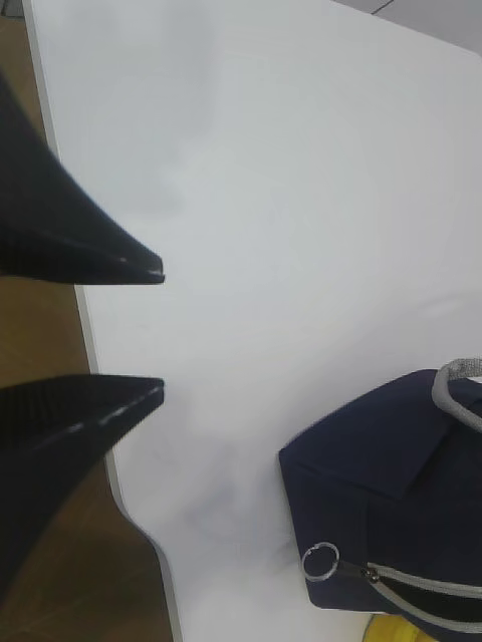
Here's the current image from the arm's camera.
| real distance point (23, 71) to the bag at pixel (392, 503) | 37.1 cm |
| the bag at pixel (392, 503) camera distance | 33.0 cm |
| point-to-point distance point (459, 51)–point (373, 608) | 64.5 cm |
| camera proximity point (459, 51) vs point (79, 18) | point (79, 18) |
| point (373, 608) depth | 36.9 cm |
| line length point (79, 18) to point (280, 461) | 35.6 cm |
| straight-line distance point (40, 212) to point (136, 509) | 31.6 cm |
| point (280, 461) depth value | 41.2 cm |
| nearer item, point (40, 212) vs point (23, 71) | point (40, 212) |
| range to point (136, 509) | 34.4 cm |
